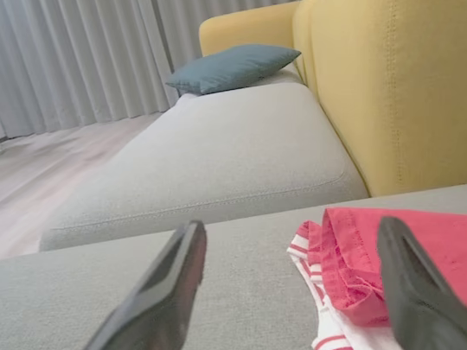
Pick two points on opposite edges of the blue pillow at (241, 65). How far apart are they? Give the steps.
Real span ≈ 54.3 cm
Edge pixels: (174, 88), (292, 49)
Span in pixels = √((292 − 174)² + (88 − 49)²) = 124 px
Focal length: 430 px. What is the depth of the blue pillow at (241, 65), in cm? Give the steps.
Depth = focal length × real span / span in pixels = 430 × 54.3 / 124 = 188.3 cm
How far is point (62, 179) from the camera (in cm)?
224.0
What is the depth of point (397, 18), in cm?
53.9
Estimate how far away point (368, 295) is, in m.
0.242
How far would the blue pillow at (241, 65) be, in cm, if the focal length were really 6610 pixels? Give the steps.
Depth = focal length × real span / span in pixels = 6610 × 54.3 / 124 = 2894.5 cm
